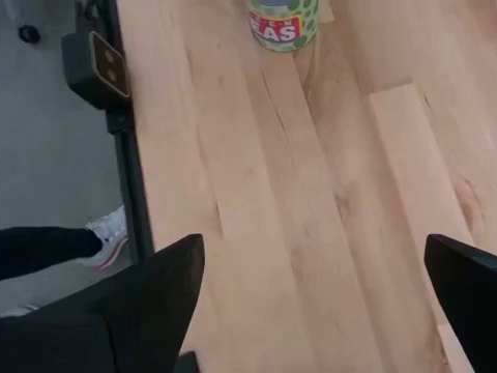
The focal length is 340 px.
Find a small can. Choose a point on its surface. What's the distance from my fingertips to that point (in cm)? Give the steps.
Where the fingertips would meet: pixel (319, 246), depth ~ 10.9 cm
Small can: pixel (283, 19), depth ~ 25.7 cm
Ahead = object depth - fingertip depth = 25.7 - 10.9 = 14.8 cm
Right of the fingertips ~ -1.3 cm
Down from the fingertips ~ -15.0 cm
Total distance = sqrt(ahead**2 + right**2 + down**2) = sqrt(14.8**2 + (-1.3)**2 + (-15.0)**2) = 21.1 cm
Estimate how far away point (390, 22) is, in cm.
29.7
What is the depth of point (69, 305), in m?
0.061
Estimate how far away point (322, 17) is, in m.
0.303
